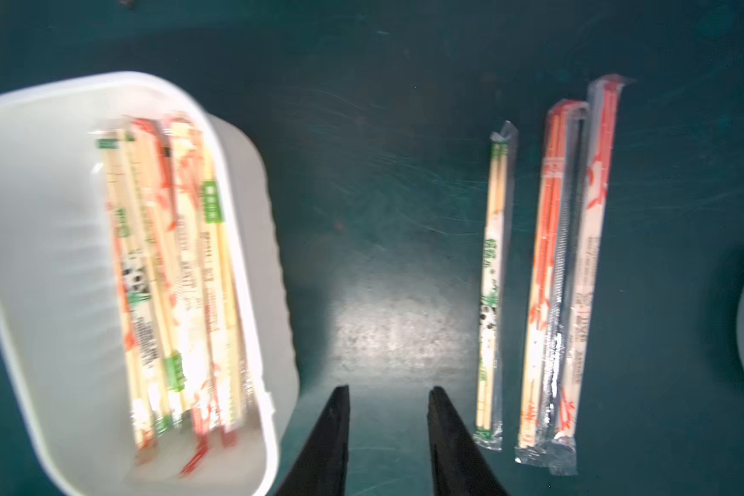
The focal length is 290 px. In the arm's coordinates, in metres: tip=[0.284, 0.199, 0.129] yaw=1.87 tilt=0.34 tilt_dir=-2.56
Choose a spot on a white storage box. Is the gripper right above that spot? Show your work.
White storage box: at (39, 235)
Where the gripper would land: (399, 298)
Gap right in the image: about -0.238 m
Gap up in the image: about 0.044 m
Image right, in the arm's axes = (cos(yaw), sin(yaw)) = (cos(1.87), sin(1.87)) = (-0.295, 0.956)
Image up, in the arm's axes = (-sin(yaw), cos(yaw)) = (-0.956, -0.295)
Move = gap right * image right + gap up * image up = -0.238 * (-0.295, 0.956) + 0.044 * (-0.956, -0.295) = (0.028, -0.241) m
Goal = tip + move = (0.284, 0.199) + (0.028, -0.241) = (0.312, -0.042) m
Length of the move = sqrt(0.028^2 + (-0.241)^2) = 0.243 m
Lined up (within 0.02 m)? 0.243 >= 0.02, so no
